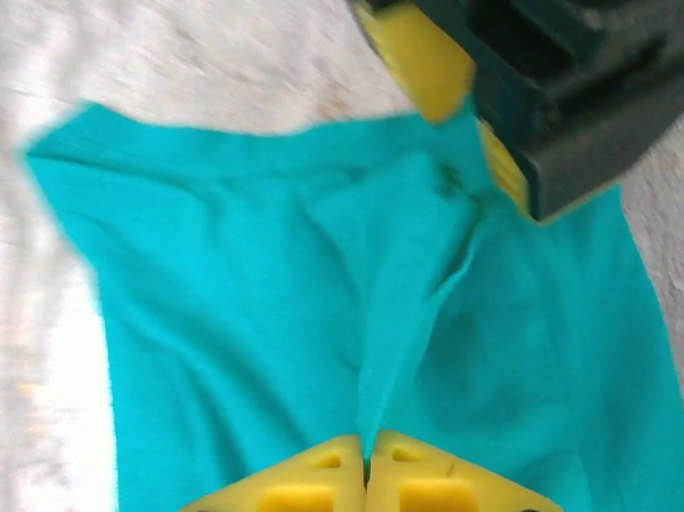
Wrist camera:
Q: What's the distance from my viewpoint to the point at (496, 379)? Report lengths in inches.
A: Somewhere near 6.7 in.
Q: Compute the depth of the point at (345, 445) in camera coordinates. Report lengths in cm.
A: Roughly 8.4 cm from the viewpoint.
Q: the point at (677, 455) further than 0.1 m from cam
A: Yes.
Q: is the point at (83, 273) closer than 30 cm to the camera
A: Yes.
